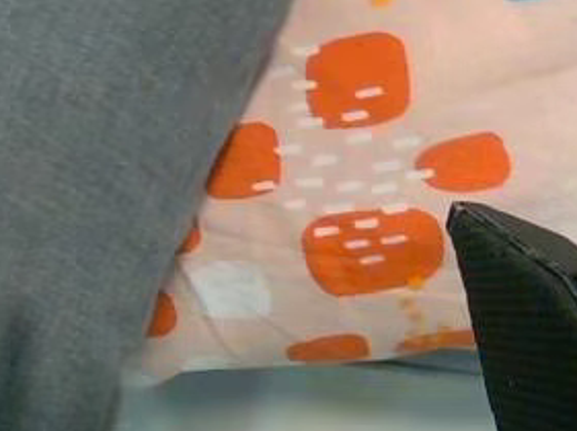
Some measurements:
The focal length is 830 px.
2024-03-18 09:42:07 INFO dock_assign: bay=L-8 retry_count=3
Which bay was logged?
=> The logged bay is L-8.
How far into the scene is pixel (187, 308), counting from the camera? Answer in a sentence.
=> The depth of pixel (187, 308) is 29.5 cm.
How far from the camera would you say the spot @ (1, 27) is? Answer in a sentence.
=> From the viewpoint of this photo, the spot @ (1, 27) is 17.9 cm away.
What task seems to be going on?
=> Possibly handling or arranging patterned fabric
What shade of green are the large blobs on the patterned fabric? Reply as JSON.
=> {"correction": "The large blobs are not green", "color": "orange"}
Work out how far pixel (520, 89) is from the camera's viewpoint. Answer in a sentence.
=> Pixel (520, 89) lies at roughly 26.7 cm from the camera.
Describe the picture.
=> A close-up shows pale pink fabric with orange blobs and small white dashes, partly covered by plain grey fabric on the left, with a black gripper tip at the right.
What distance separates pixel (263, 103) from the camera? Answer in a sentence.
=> From the lens, pixel (263, 103) is about 27.7 cm away.
